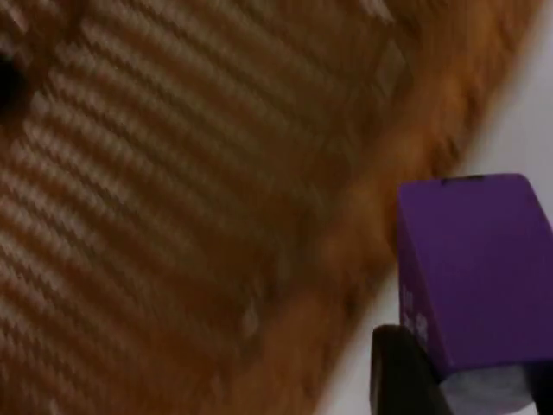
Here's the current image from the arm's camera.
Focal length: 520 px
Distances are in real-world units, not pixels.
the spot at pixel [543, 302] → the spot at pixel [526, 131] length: 165 millimeters.
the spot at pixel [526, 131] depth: 243 millimeters.
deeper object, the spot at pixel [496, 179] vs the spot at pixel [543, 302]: The spot at pixel [496, 179].
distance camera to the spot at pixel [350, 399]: 238 millimeters.
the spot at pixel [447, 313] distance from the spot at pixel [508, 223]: 27 millimeters.
